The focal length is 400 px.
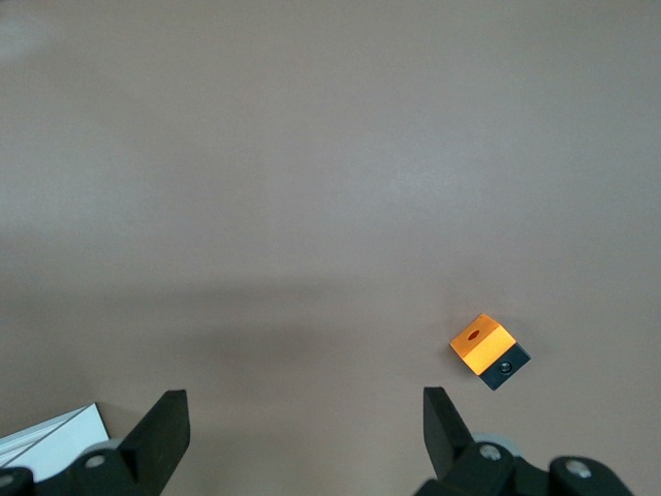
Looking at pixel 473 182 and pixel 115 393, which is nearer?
pixel 473 182

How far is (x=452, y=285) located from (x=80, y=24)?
70.8cm

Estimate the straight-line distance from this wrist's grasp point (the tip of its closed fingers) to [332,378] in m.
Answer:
0.499

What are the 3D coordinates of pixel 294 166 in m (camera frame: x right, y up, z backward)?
(-0.059, 0.128, -0.618)

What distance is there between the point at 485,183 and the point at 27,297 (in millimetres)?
761

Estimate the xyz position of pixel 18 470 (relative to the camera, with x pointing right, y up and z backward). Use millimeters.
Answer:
(-77, -54, -98)

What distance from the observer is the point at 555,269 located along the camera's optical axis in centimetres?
61.0

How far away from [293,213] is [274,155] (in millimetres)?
94

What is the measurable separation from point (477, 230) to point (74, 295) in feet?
2.150

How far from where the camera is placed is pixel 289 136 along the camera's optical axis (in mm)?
615

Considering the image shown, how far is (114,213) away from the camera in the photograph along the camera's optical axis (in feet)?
2.094

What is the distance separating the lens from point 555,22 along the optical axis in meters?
0.581

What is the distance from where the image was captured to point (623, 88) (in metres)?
0.584

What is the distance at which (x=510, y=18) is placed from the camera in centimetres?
58.4

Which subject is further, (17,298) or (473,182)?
(17,298)

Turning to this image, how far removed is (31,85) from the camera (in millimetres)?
629

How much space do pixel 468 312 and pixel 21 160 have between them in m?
0.754

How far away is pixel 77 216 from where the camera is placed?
64.1 cm

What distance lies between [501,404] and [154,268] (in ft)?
1.954

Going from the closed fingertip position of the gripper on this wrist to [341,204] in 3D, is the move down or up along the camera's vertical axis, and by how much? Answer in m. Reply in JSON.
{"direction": "up", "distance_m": 0.130}

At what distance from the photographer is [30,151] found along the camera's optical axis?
63.7 centimetres

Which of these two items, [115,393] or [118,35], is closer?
[118,35]

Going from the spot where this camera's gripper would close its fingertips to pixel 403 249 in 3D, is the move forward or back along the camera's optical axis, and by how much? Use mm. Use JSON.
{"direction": "forward", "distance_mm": 455}

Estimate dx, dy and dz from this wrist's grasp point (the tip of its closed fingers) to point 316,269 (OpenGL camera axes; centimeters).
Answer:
(-1.5, 2.9, -46.5)

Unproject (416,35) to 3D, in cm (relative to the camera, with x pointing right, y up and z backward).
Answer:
(12.5, 32.0, -59.3)
